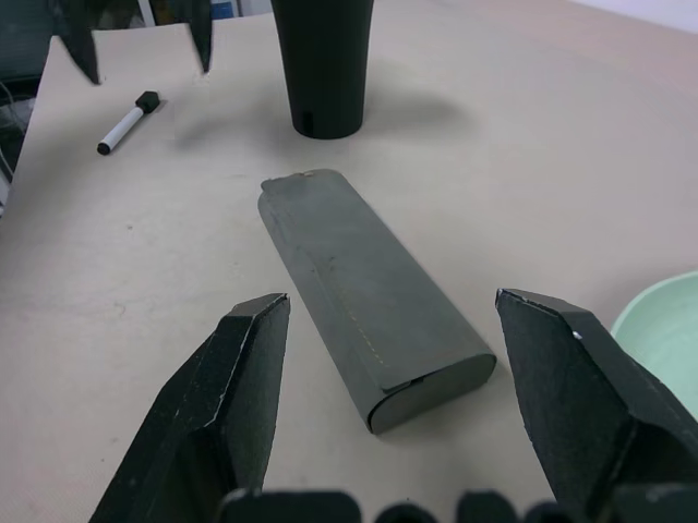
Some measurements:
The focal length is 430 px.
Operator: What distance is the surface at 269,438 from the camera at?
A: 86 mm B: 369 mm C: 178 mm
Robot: A: 86 mm
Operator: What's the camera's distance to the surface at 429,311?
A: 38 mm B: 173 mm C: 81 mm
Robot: B: 173 mm
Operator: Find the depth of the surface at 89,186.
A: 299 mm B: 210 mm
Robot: A: 299 mm
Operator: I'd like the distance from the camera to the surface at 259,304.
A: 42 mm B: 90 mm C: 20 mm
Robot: B: 90 mm
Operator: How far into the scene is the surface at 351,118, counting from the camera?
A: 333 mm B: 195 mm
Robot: A: 333 mm
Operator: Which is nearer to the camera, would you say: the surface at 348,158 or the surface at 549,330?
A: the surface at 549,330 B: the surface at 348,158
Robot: A: the surface at 549,330
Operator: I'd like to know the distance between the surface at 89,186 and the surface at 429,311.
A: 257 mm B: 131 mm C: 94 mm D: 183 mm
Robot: A: 257 mm
